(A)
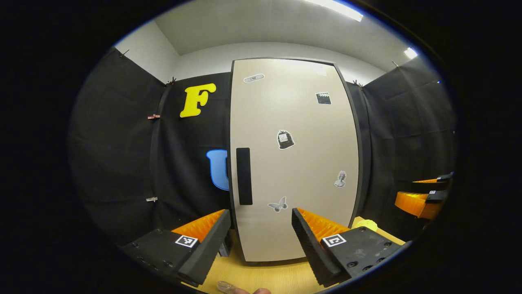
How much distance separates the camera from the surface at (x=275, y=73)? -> 14 inches
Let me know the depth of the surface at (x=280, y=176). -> 13 inches
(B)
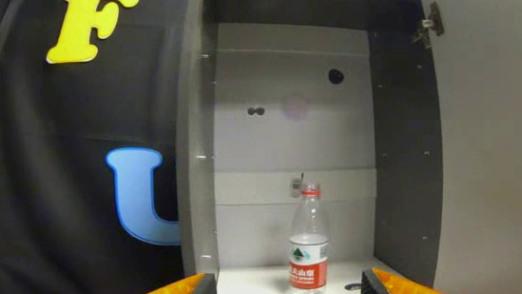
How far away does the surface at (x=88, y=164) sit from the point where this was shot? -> 29 inches
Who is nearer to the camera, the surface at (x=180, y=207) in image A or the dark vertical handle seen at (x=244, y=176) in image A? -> the dark vertical handle seen at (x=244, y=176) in image A
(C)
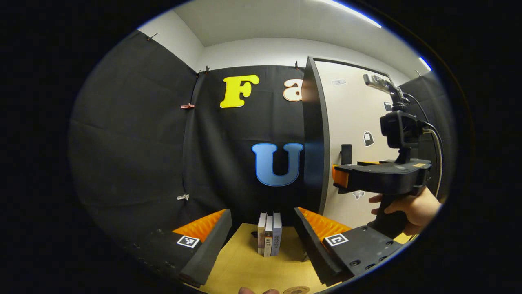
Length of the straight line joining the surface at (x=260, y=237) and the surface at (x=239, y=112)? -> 32 inches
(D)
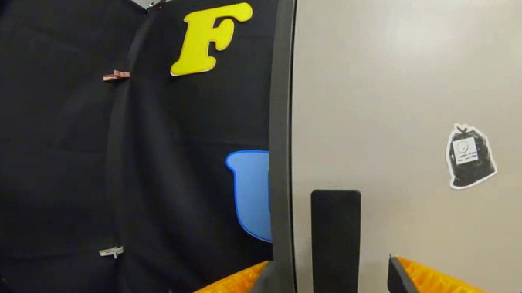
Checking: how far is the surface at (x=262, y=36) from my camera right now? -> 27 inches
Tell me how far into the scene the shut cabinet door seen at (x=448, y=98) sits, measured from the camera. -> 5 inches
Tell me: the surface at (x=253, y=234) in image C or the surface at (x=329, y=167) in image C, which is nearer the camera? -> the surface at (x=329, y=167) in image C
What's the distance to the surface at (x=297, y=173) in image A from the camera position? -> 12 inches
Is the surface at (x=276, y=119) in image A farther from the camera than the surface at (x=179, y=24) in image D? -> no
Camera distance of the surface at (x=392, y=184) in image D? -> 6 inches
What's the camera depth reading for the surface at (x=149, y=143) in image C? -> 20 inches
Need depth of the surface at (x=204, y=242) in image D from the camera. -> 27 inches
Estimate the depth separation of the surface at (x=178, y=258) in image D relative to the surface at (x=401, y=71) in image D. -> 23 inches
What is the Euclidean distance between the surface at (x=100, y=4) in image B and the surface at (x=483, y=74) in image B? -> 40 inches
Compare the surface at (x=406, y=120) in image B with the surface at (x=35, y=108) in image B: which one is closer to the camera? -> the surface at (x=406, y=120) in image B
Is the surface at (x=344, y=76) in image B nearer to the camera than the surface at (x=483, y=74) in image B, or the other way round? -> the surface at (x=483, y=74) in image B
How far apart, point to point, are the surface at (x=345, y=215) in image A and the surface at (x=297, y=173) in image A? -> 9 inches
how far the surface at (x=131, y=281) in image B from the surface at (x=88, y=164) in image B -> 15 inches
